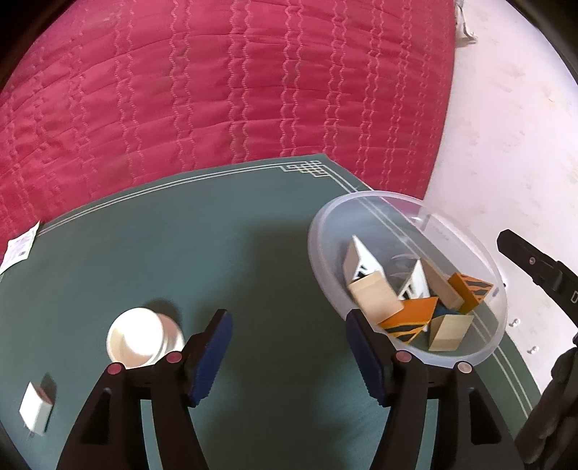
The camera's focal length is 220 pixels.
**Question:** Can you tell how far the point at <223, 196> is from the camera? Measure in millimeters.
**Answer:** 294 millimeters.

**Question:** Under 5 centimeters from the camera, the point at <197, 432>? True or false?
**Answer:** False.

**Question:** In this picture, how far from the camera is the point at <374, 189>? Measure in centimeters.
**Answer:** 58.0 centimeters.

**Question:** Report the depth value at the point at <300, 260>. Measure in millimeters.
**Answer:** 216 millimeters.

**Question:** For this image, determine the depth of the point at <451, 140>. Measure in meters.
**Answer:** 0.545 meters.

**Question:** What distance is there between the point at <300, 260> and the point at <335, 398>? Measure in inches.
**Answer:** 5.1 inches.

